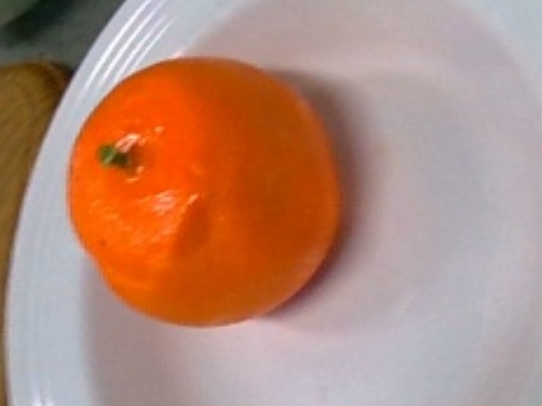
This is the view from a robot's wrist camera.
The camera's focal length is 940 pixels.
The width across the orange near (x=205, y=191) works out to 7.3 cm.
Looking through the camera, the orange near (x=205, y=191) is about 23.0 cm away.
